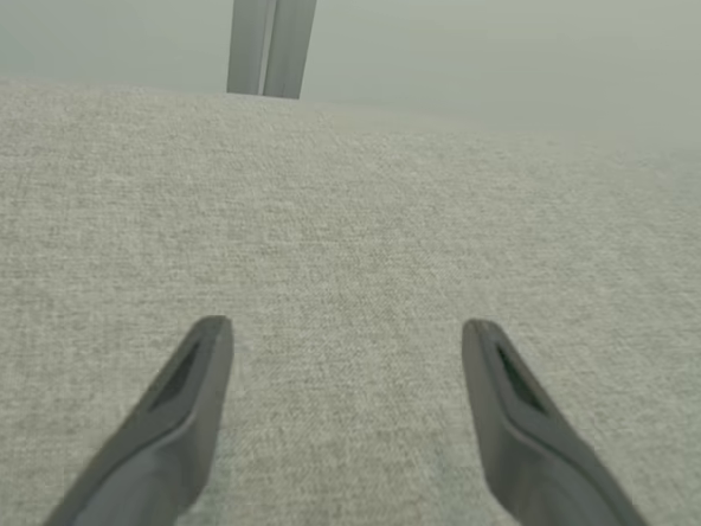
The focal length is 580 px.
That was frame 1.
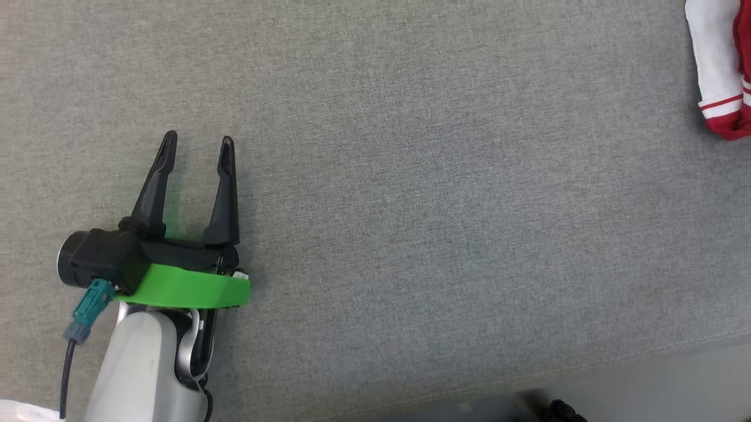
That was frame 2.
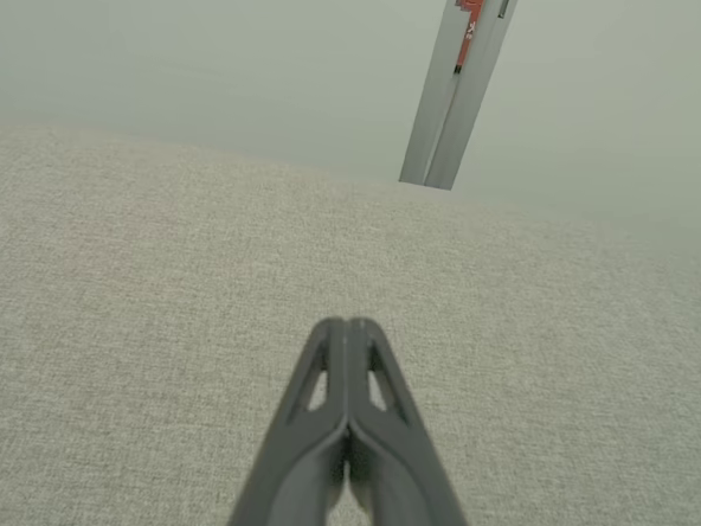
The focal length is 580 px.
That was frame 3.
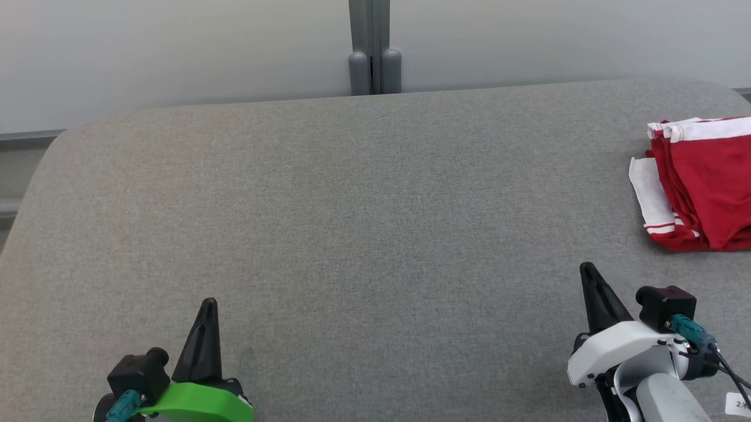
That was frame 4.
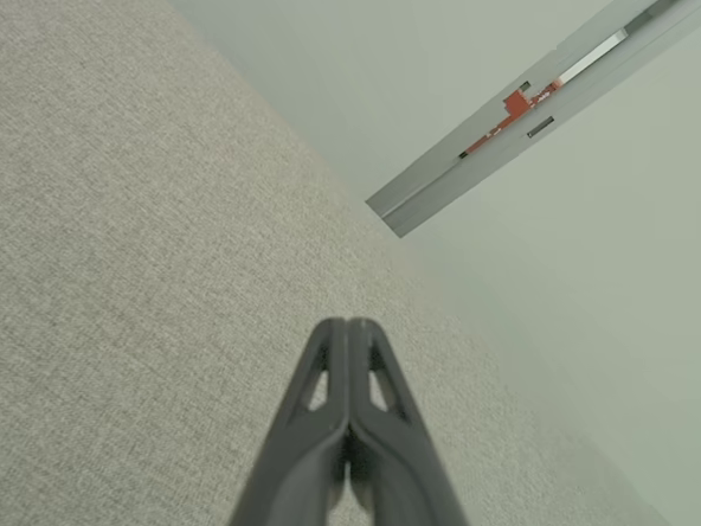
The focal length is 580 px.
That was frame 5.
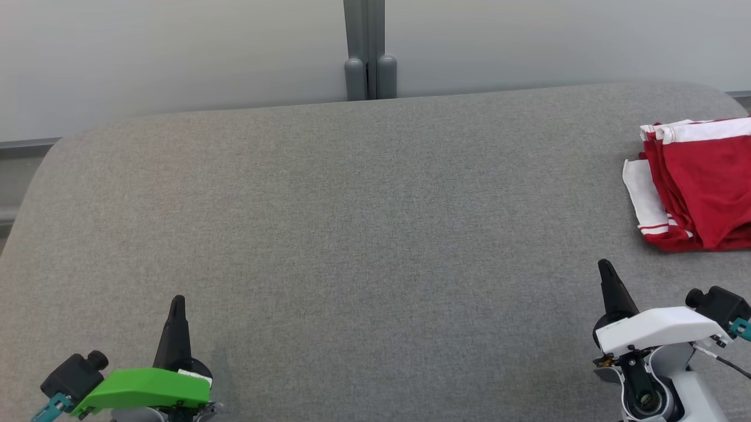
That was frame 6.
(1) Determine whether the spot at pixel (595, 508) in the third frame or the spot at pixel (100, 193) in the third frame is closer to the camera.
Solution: The spot at pixel (595, 508) in the third frame.
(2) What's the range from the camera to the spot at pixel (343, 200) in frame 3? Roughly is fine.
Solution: Approx. 0.41 meters.
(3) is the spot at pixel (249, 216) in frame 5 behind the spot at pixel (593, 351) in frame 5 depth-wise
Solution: No.
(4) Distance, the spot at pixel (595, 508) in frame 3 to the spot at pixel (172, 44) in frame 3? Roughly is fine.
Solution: Approx. 0.67 meters.
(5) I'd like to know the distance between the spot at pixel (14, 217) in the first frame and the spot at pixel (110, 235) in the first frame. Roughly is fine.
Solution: Approx. 0.03 meters.
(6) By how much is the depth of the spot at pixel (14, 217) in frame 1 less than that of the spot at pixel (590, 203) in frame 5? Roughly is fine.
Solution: 0.62 meters.
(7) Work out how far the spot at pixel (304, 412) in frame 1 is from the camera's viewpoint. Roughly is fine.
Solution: Approx. 0.12 meters.
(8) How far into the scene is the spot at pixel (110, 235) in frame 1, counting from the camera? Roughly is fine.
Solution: Approx. 0.16 meters.
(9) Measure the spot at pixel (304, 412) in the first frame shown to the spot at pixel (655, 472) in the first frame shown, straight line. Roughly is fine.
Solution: Approx. 0.08 meters.
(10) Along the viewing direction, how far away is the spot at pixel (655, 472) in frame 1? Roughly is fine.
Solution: Approx. 0.13 meters.
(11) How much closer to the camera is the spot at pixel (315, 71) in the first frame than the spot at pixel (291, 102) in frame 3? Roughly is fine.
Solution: 0.13 meters.
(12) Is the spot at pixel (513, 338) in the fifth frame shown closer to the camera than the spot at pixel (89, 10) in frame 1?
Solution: No.
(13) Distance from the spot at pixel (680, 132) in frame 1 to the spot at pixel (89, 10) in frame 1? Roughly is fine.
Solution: Approx. 0.74 meters.
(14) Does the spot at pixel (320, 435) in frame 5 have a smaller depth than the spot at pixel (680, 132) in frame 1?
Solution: Yes.
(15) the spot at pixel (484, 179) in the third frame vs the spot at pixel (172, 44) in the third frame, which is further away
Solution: The spot at pixel (484, 179) in the third frame.
